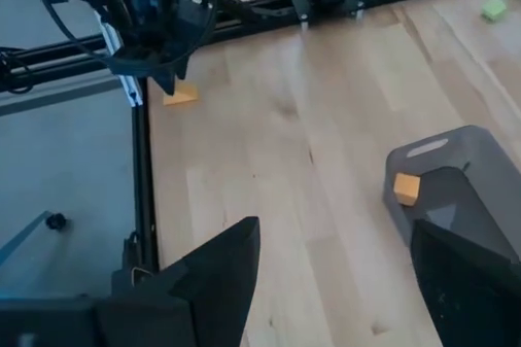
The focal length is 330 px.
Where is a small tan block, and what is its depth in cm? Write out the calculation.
Pixel: (406, 181)
Endpoints: (404, 204), (408, 175)
Apparent size = √((408 − 404)² + (204 − 175)²) = 29 px
Physical size ≈ 3.8 cm
Depth = focal length × physical size ÷ apparent size = 330 × 3.8 ÷ 29 = 43.2 cm
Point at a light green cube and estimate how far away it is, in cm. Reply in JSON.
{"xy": [493, 16], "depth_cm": 59.9}
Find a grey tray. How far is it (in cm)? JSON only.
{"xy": [480, 201], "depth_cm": 44.7}
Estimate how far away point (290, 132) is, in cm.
51.9
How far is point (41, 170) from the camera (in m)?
0.520
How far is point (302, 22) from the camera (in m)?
0.611
